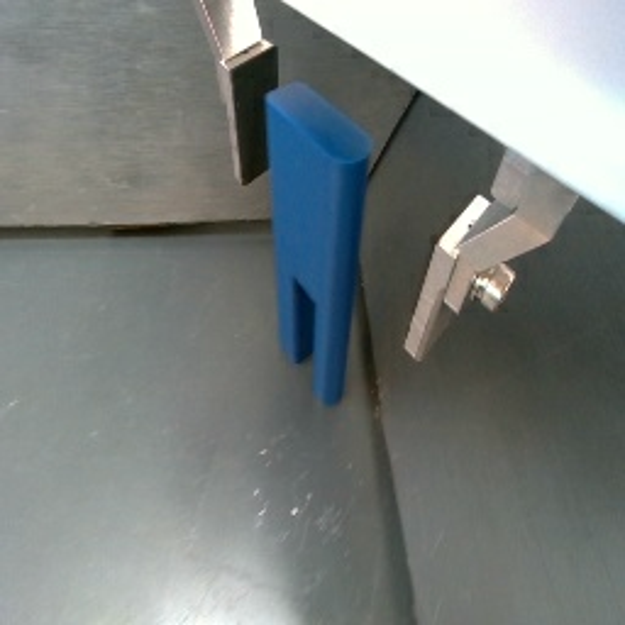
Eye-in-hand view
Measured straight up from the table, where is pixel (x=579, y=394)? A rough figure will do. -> Its height is 6 cm.
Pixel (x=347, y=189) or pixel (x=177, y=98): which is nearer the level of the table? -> It's pixel (x=177, y=98).
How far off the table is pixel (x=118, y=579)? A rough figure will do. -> Its height is 0 cm.
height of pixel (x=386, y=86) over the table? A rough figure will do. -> It's 5 cm up.
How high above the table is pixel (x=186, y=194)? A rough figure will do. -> Its height is 2 cm.
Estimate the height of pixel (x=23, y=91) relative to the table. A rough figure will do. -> It's 5 cm up.
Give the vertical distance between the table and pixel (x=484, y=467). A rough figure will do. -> Its height is 4 cm.
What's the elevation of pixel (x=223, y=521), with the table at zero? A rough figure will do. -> Its height is 0 cm.
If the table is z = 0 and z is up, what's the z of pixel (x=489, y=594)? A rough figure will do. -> It's 3 cm up.
